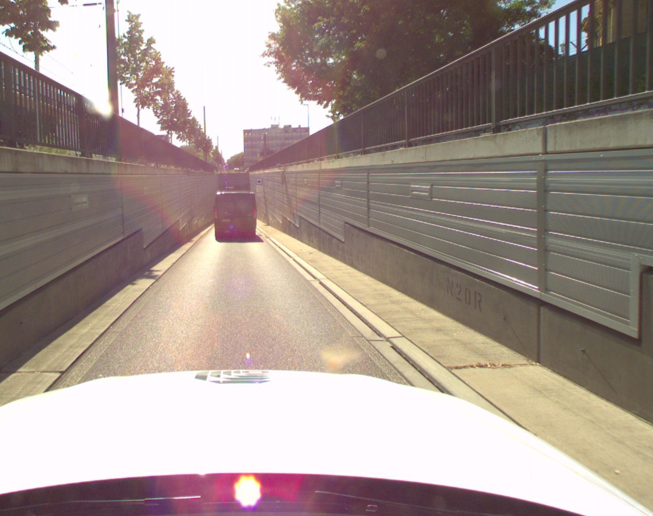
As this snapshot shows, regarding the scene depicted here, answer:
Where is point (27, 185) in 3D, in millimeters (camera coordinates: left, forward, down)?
(3109, 4135, -718)

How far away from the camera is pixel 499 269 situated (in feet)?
16.8

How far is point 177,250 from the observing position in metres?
14.7

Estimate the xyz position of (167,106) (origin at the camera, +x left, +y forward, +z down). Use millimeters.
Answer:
(9660, 25486, -9054)

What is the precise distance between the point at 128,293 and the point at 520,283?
567 centimetres

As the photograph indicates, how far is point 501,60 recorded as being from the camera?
5.15 metres

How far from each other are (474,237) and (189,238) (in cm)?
1691

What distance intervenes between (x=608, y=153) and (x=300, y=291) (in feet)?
17.4

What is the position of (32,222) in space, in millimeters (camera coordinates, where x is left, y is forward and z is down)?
(3164, 4338, -344)

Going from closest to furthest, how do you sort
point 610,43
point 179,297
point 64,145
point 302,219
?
point 610,43 → point 64,145 → point 179,297 → point 302,219

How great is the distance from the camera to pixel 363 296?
25.2ft

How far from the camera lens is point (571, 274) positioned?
415cm

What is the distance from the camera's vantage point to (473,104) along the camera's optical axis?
18.6ft

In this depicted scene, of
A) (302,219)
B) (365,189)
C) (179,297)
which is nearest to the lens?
(179,297)

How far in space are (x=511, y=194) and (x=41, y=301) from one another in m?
5.02

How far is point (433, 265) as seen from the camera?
6.61 metres

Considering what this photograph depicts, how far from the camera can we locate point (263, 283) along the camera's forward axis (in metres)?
8.82

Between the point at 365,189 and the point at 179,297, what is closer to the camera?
the point at 179,297

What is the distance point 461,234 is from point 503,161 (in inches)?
44.9

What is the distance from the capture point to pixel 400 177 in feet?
24.4

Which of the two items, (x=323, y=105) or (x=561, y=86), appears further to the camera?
(x=323, y=105)

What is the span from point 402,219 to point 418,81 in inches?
83.1

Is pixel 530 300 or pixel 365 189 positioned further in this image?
pixel 365 189
